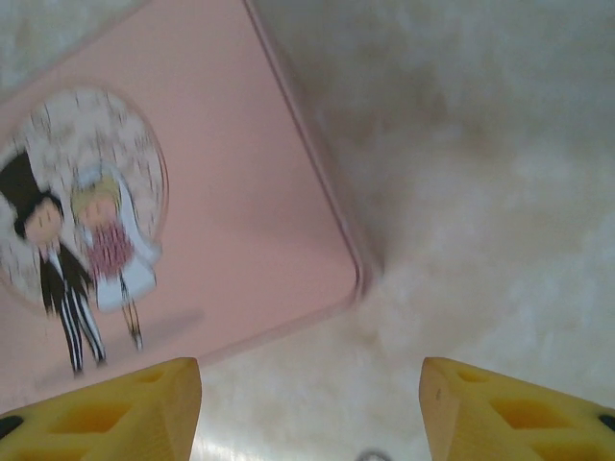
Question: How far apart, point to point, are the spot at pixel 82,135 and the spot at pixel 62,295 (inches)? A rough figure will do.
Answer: about 3 in

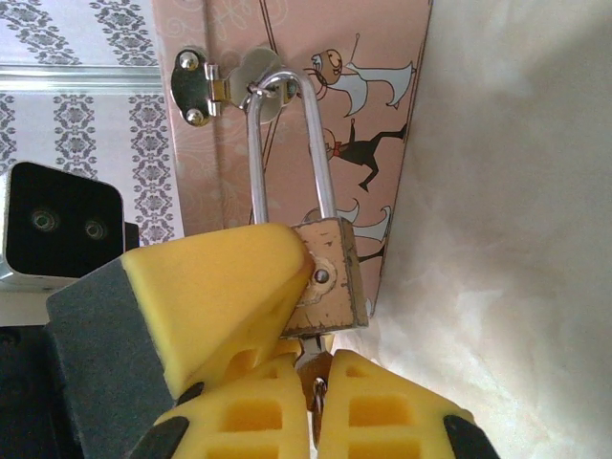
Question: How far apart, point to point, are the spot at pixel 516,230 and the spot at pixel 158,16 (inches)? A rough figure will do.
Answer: about 5 in

